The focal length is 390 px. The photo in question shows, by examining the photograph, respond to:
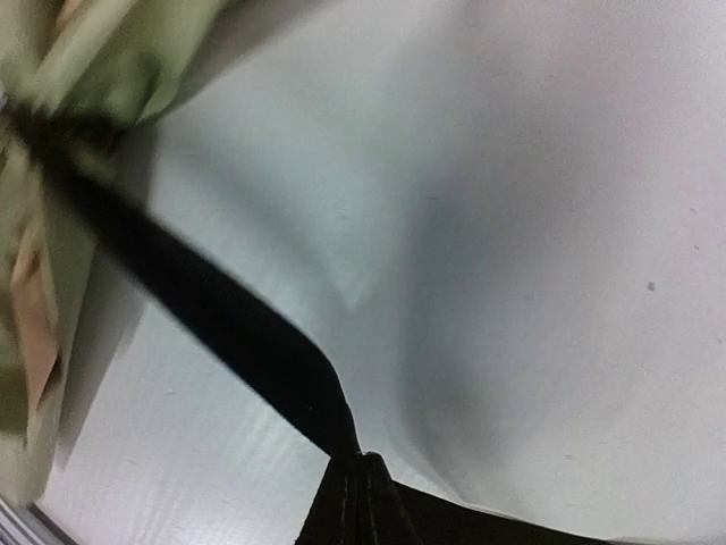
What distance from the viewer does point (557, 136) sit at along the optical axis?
4.22 inches

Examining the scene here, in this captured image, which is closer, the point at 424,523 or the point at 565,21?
the point at 565,21

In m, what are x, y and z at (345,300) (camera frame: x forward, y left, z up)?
(0.120, 0.003, -0.008)

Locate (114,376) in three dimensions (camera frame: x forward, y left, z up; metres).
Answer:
(0.134, 0.098, -0.042)

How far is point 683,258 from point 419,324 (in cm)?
10.1

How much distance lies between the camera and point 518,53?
10.5 cm

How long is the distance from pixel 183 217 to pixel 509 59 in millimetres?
120

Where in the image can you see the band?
[216,318]

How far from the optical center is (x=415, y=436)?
123 millimetres

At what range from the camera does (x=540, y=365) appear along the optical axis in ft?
0.38

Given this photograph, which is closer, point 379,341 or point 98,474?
point 379,341

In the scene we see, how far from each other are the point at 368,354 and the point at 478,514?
7.9 cm

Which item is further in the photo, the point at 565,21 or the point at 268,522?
the point at 268,522

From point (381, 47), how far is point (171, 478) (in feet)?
0.60

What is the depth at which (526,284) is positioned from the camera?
114 mm

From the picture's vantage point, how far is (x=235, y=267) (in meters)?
0.12

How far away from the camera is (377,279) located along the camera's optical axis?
119 millimetres

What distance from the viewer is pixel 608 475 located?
117mm
